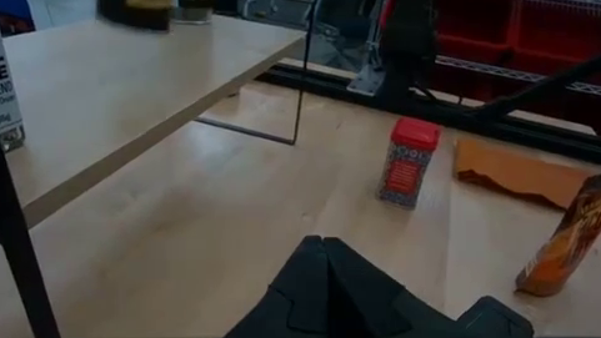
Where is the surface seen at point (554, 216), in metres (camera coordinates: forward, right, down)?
(0.465, 0.289, 0.055)

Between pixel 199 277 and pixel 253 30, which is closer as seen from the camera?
pixel 199 277

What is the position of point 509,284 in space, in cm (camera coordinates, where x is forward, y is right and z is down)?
(35.6, 18.4, 10.3)

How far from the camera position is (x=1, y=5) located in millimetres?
2700

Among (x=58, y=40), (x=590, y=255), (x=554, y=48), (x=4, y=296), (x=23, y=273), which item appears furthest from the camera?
(x=554, y=48)

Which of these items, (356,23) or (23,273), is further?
(356,23)

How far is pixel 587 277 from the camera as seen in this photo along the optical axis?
38.0 centimetres

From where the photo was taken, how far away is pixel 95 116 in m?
0.217

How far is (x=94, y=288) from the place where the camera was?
0.290m

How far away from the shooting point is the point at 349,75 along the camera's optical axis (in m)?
0.803

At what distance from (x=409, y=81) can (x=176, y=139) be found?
0.388 metres

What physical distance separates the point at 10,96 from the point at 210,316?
18.7 cm

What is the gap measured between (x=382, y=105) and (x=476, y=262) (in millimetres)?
372

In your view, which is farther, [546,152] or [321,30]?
[321,30]

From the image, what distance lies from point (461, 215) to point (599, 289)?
136mm

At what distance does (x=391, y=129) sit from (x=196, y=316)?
1.432 ft

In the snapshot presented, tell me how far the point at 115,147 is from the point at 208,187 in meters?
0.232

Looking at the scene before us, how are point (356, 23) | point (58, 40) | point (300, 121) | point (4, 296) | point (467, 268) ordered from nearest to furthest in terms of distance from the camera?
point (4, 296), point (58, 40), point (467, 268), point (300, 121), point (356, 23)

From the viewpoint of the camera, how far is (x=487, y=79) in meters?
1.883

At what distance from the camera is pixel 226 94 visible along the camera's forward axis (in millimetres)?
300

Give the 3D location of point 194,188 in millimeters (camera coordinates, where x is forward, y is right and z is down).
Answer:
(420, -111, 21)

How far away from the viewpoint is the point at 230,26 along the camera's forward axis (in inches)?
17.46

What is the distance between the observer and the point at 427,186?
0.487 m
